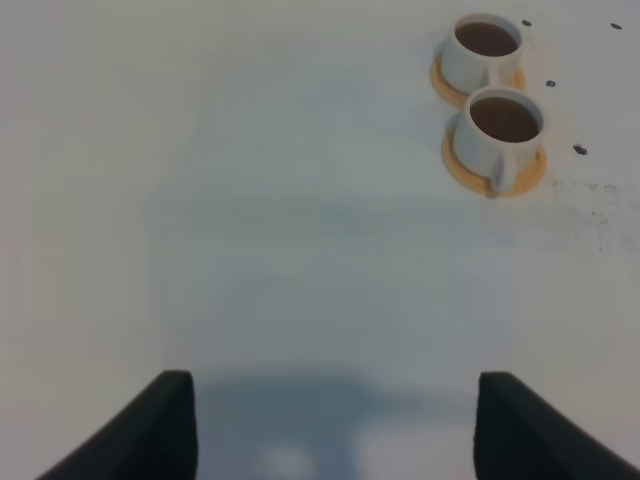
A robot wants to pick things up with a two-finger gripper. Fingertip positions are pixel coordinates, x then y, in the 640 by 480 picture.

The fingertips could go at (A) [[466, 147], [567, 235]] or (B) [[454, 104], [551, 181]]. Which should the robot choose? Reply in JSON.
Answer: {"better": "B", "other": "finger_hits_object"}

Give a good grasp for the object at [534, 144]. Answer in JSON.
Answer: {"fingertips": [[440, 125], [548, 165]]}

